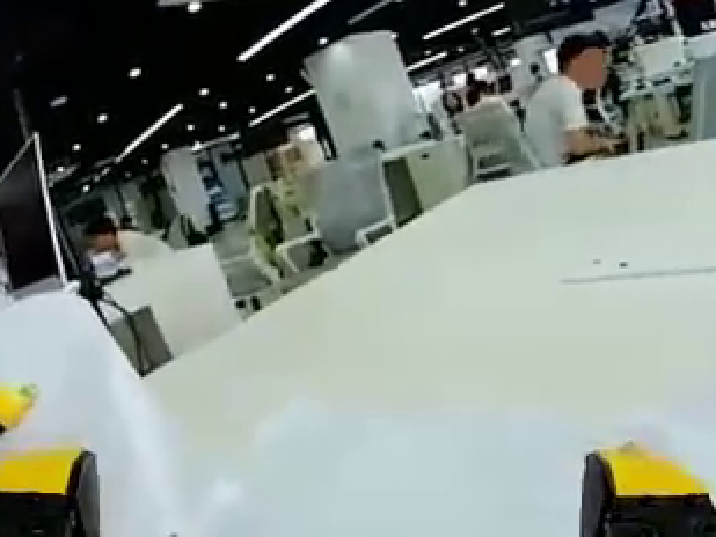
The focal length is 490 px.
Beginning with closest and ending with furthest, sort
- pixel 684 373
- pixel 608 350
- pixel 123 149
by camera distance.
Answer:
pixel 684 373 < pixel 608 350 < pixel 123 149

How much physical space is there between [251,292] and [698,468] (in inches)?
100.23

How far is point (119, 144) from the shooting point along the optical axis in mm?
4890

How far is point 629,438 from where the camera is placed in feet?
0.983

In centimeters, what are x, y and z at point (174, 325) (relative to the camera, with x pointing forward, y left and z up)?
(201.9, 79.3, -25.4)

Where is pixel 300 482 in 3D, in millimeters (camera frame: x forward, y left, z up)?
(401, 49, -190)

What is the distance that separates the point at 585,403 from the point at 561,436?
4.2cm

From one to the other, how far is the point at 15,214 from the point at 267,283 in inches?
76.25

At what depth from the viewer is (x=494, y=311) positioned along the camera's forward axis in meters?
0.601

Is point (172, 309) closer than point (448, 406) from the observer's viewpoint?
No

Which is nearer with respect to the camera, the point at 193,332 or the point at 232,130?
the point at 193,332

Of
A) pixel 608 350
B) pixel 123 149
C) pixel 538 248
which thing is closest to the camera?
pixel 608 350

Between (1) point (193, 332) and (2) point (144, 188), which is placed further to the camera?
(2) point (144, 188)

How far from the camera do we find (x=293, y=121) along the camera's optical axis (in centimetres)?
540.3

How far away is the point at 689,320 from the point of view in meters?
0.392

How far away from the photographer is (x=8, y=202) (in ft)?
2.294

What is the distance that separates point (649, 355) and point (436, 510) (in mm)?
232

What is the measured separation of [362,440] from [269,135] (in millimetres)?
5278

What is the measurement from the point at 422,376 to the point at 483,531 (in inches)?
9.61

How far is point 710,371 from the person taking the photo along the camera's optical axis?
316mm

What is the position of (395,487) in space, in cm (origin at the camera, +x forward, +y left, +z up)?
(35.4, -3.0, -17.1)

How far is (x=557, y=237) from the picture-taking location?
0.773 m

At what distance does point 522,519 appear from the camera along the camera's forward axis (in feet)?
0.901
